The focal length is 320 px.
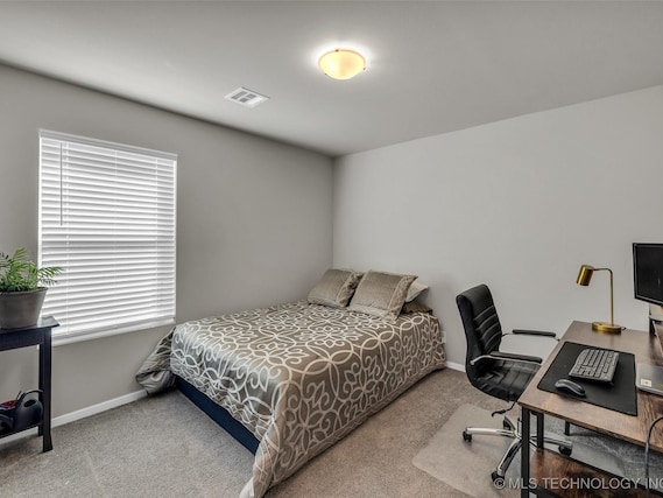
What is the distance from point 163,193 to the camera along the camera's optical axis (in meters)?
2.82

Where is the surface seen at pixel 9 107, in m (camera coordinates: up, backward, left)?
(0.92, -2.12, 2.11)

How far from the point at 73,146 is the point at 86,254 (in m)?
0.80

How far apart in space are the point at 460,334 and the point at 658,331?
1689 mm

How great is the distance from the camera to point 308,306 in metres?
3.61

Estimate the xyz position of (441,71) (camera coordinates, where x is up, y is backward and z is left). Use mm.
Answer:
(1169, -2105, -724)

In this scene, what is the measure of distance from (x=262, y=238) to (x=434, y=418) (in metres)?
2.39

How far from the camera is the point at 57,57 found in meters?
2.00

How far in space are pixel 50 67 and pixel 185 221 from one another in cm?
135

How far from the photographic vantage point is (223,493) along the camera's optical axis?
67.6 inches

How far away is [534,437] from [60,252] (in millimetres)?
3352

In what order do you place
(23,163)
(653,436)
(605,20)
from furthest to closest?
(23,163) > (605,20) > (653,436)

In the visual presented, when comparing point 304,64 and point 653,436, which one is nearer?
point 653,436

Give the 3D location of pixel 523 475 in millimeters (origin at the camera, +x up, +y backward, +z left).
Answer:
(-908, -1277, -773)

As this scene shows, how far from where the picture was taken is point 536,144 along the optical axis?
9.10 feet

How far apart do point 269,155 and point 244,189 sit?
53 cm

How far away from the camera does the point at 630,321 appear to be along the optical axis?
2.39 metres

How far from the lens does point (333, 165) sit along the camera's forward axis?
4.40 meters

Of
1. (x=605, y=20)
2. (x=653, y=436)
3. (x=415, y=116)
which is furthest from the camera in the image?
(x=415, y=116)

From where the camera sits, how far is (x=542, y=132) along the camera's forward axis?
274cm

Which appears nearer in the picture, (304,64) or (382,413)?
(304,64)

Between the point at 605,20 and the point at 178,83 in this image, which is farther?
the point at 178,83

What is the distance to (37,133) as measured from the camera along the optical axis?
2.22 metres
